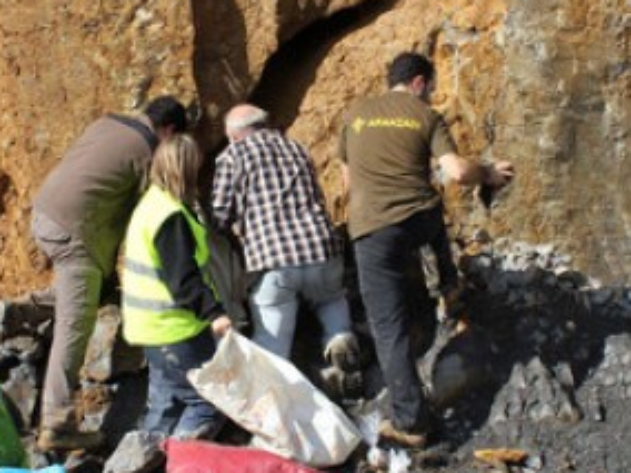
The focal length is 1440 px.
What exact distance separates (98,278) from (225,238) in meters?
0.57

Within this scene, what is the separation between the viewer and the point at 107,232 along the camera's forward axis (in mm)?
6048

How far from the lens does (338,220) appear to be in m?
6.85

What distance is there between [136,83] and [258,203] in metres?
1.24

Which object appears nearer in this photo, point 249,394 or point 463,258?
point 249,394

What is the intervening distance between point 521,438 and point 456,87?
5.94 feet

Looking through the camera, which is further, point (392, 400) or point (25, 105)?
point (25, 105)

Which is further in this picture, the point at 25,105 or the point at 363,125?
the point at 25,105

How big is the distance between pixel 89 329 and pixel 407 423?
1.41m

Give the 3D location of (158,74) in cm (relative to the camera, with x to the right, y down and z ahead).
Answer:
(-74, -77, 679)

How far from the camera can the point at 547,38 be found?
21.7ft

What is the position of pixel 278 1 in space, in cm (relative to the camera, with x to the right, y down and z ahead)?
(-17, -112, 684)

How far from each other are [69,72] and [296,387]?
223 centimetres

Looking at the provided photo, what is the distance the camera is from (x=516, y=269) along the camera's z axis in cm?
653

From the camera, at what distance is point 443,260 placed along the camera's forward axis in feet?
19.9

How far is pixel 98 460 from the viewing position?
6.05 metres

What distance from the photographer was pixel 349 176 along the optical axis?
5.87m

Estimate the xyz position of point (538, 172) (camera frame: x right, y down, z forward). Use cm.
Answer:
(103, -30, 670)

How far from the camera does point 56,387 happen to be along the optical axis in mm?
5931

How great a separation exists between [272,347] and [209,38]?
1757 mm

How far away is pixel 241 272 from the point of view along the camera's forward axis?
6.07 meters
